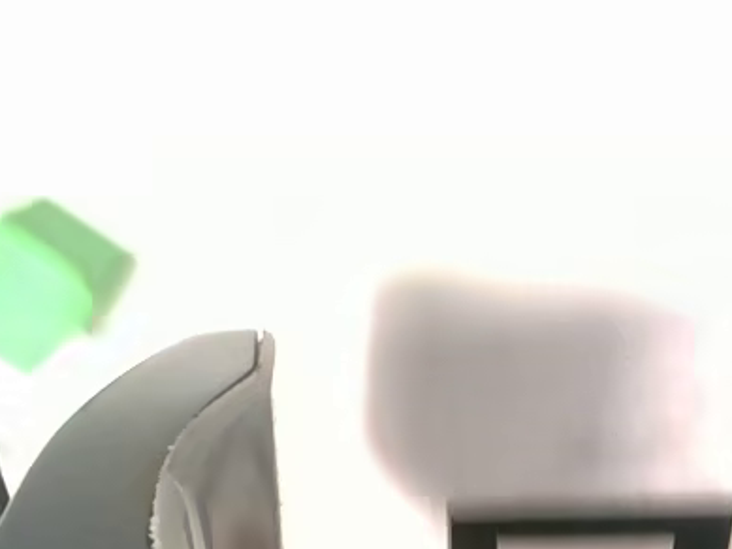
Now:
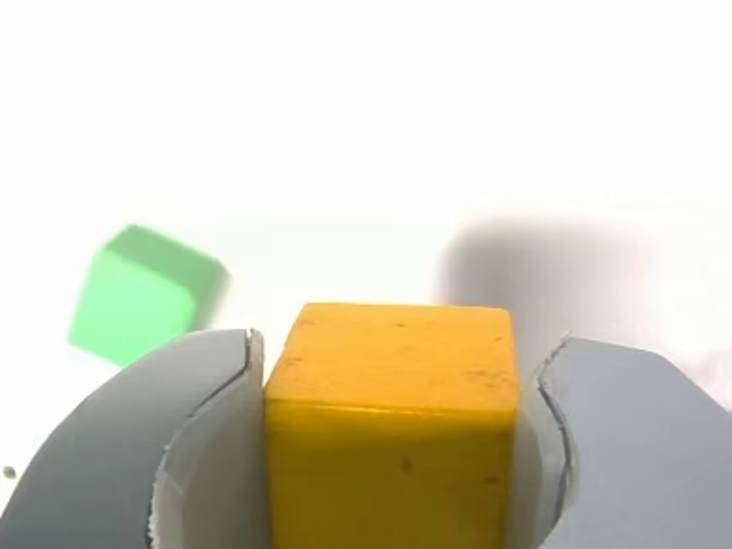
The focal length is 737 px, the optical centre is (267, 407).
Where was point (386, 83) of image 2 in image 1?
[349, 87]
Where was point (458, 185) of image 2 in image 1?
[410, 214]
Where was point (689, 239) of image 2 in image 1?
[642, 313]
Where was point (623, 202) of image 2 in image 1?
[582, 262]
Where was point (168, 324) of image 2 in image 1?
[61, 312]
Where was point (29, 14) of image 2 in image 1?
out of view
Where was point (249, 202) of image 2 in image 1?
[178, 193]
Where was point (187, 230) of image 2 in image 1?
[103, 213]
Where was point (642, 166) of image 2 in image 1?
[607, 227]
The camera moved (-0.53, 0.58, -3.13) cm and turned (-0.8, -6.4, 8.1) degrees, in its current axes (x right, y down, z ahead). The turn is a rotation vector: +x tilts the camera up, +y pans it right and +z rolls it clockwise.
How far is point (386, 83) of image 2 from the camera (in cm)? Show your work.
Same point in image 1: (349, 87)
Lens distortion: small
Without the rotation = (349, 87) rotated by (0.8, 6.4, -8.1) degrees = (386, 55)
Shift in y = 55 - 83 = -28 px
Pixels from centre = 55 - 407 = -352 px
Depth = (focal length * move down - pixels from centre * move ahead) / shift = (737 * 0.58 - (-352) * (-3.13)) / (-28) = (427.46 - 1101.76) / (-28) = -674.3 / (-28) = 24.1 cm
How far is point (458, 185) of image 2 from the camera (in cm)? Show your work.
Same point in image 1: (410, 214)
Lens distortion: small
Without the rotation = (410, 214) rotated by (0.8, 6.4, -8.1) degrees = (467, 173)
Shift in y = 173 - 185 = -12 px
Pixels from centre = 173 - 407 = -234 px
Depth = (focal length * move down - pixels from centre * move ahead) / shift = (737 * 0.58 - (-234) * (-3.13)) / (-12) = (427.46 - 732.42) / (-12) = -304.96 / (-12) = 25.4 cm
